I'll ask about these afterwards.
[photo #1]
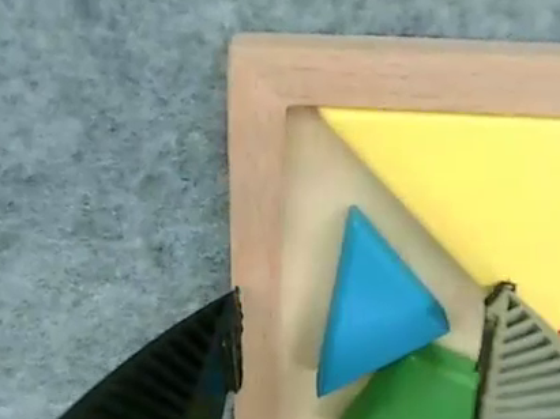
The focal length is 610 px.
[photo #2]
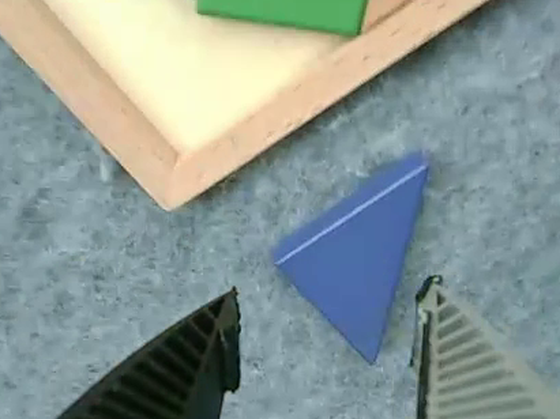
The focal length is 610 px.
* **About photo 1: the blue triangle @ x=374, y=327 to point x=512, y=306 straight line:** 27 millimeters
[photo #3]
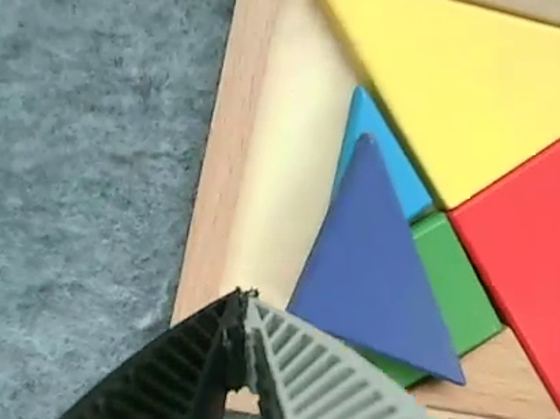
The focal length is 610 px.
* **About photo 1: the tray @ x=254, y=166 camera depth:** 110 millimeters
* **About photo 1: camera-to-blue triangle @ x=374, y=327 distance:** 126 millimeters
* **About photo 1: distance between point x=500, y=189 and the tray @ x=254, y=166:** 44 millimeters
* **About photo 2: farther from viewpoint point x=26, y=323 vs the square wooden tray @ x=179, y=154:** point x=26, y=323
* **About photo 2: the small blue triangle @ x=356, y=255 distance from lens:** 157 millimeters
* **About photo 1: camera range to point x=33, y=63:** 109 millimeters
